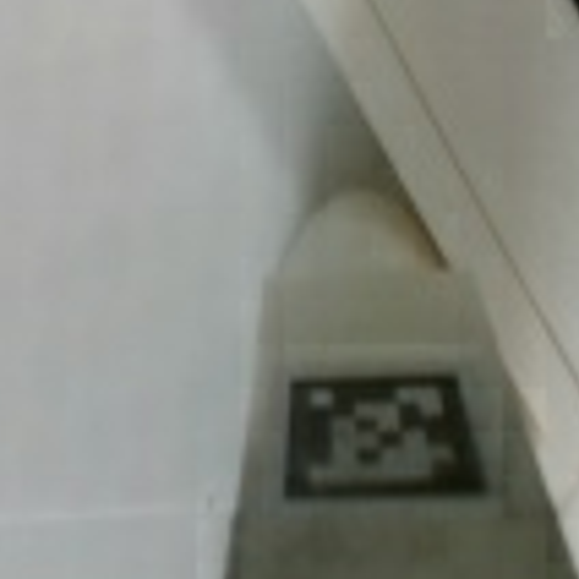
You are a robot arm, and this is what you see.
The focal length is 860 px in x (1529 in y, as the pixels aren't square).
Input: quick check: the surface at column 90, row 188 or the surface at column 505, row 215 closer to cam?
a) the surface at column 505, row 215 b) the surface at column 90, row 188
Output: a) the surface at column 505, row 215
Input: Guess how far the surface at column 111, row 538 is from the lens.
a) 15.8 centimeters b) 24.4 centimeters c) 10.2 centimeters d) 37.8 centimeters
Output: a) 15.8 centimeters
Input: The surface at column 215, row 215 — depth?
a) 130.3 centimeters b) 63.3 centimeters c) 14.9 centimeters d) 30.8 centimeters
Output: c) 14.9 centimeters
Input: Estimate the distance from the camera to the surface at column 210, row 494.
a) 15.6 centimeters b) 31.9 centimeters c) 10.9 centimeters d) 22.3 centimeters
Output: a) 15.6 centimeters
